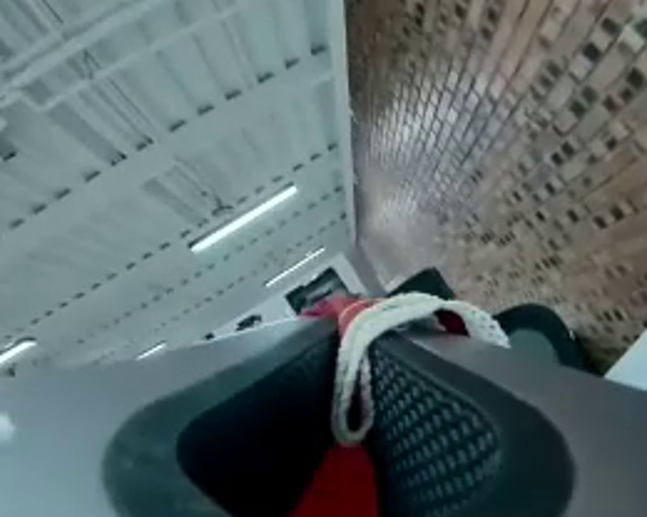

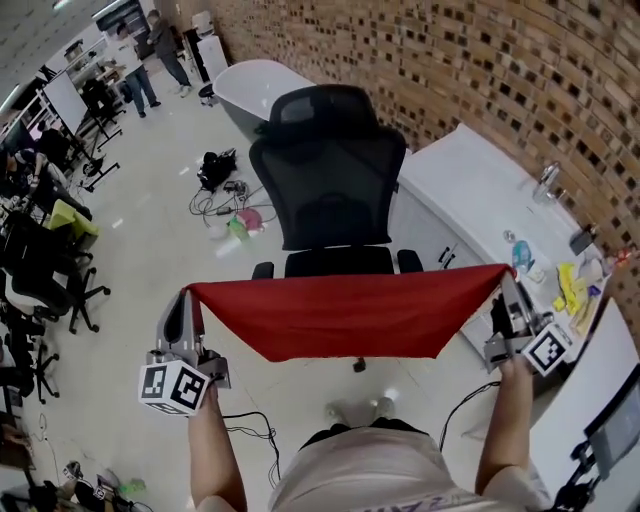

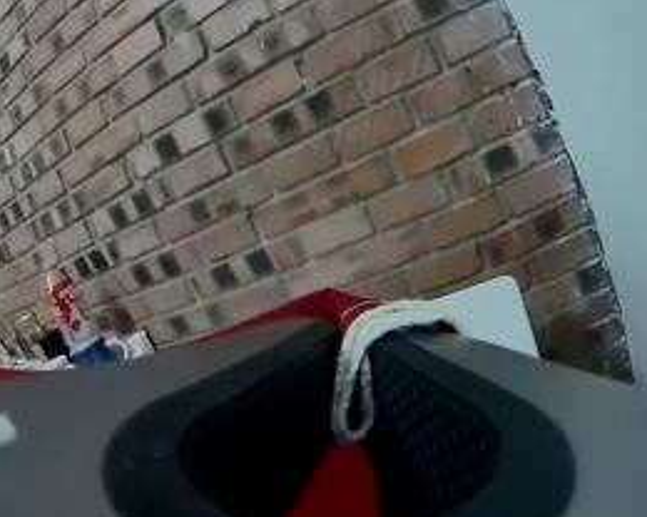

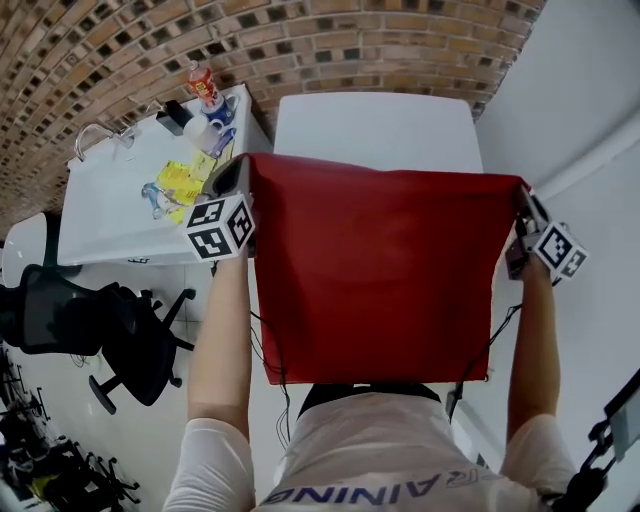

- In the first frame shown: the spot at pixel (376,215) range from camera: 4.12 m
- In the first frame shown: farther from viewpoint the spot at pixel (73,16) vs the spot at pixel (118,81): the spot at pixel (118,81)
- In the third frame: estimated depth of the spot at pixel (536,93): 0.43 m
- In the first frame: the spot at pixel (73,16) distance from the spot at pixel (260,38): 1.16 m
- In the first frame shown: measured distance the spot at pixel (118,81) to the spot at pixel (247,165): 1.71 m
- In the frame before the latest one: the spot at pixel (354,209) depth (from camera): 0.57 m
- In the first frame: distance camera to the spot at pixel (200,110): 2.50 m
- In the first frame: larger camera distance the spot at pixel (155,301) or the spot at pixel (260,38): the spot at pixel (155,301)
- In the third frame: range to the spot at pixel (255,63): 0.51 m
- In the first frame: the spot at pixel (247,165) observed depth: 3.52 m
